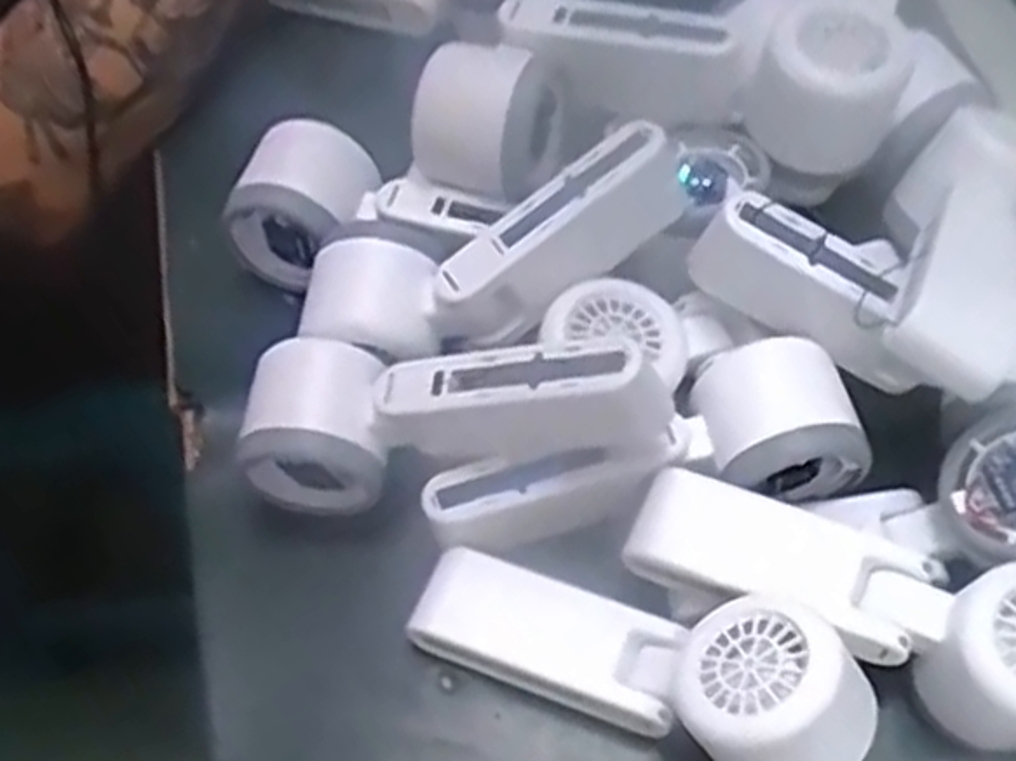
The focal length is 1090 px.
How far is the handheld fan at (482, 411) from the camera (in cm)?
40.8
